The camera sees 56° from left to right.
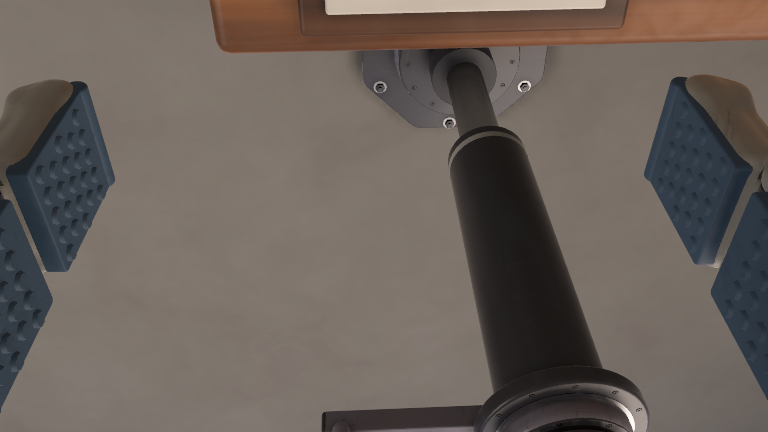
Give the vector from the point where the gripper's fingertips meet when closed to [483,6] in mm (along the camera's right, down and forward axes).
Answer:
(71, -131, 370)

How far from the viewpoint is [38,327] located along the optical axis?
0.369 ft

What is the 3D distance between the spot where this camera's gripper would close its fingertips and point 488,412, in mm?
584

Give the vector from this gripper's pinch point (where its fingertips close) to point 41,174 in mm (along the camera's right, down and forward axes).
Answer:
(-53, 11, -27)

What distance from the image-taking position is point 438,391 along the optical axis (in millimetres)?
2096

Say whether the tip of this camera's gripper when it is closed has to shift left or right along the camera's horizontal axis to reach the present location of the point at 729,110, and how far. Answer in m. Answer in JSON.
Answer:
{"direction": "right", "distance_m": 0.059}

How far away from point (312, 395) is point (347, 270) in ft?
1.653

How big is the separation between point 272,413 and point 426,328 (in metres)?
0.564

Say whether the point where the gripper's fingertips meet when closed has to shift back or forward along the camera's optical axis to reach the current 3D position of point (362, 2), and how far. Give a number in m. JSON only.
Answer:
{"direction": "forward", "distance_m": 0.364}

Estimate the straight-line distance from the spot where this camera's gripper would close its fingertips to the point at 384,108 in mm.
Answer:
1372

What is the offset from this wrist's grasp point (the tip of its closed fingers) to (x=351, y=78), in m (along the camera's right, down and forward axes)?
(-0.065, -0.260, 1.310)

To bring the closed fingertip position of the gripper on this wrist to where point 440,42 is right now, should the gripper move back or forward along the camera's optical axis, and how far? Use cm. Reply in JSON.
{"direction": "forward", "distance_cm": 42.8}

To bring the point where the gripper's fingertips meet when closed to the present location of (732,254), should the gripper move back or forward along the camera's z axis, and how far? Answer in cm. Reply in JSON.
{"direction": "back", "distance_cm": 2.7}

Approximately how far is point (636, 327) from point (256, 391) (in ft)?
3.533

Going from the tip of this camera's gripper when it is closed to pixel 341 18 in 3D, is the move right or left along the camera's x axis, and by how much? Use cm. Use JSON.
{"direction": "left", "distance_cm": 3.0}

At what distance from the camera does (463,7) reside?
50.9 centimetres

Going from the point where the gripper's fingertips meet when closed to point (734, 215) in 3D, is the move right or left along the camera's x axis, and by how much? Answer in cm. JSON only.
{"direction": "right", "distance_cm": 5.8}

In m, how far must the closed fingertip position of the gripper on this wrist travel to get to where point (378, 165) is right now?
1.449

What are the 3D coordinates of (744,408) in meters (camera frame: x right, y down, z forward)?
(1.112, 0.594, 2.217)

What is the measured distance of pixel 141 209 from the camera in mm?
1632
